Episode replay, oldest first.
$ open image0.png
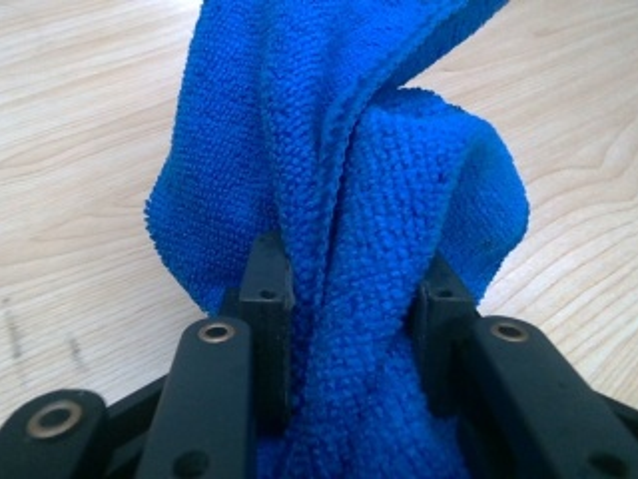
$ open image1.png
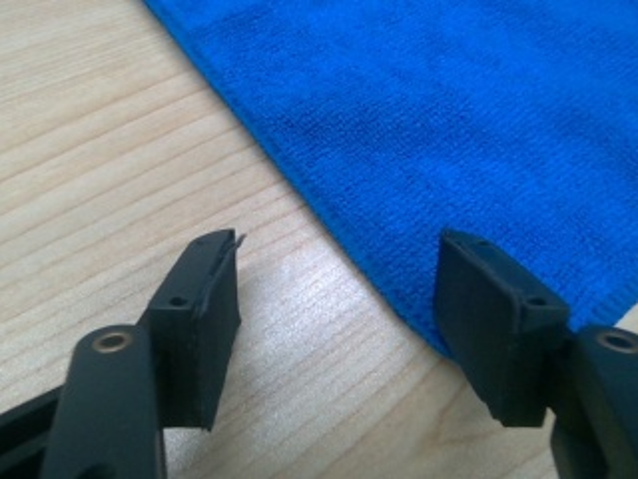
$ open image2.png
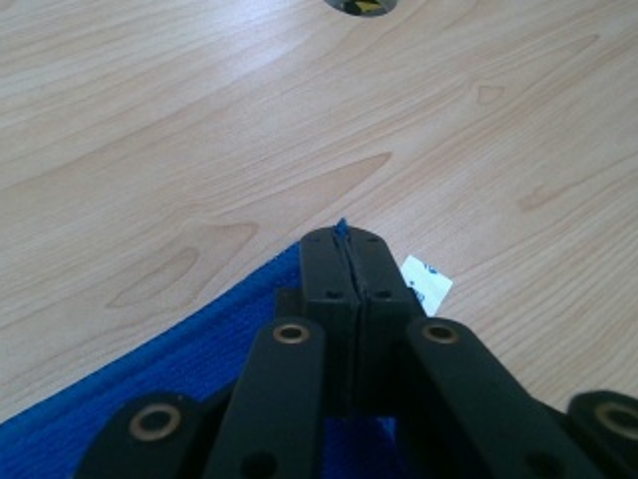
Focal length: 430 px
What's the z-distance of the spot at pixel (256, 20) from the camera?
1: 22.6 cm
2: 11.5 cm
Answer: 1
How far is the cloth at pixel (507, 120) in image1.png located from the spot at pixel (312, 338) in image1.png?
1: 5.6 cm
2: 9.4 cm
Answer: 2
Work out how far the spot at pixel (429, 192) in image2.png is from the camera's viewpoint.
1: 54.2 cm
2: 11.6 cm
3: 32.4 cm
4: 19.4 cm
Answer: 4
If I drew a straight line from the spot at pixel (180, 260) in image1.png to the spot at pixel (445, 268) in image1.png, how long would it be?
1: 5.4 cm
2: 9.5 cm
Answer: 1
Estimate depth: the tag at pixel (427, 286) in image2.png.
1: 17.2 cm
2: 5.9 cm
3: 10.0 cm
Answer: 1
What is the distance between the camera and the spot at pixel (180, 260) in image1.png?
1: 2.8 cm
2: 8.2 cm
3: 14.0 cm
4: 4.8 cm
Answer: 2
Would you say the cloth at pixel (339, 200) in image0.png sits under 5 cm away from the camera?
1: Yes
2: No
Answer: 2
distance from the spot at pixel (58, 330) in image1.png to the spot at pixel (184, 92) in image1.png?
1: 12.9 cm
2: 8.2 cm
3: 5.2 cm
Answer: 2
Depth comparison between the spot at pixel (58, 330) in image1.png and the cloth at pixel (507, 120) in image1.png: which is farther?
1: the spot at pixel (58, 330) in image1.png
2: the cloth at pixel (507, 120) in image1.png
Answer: 2
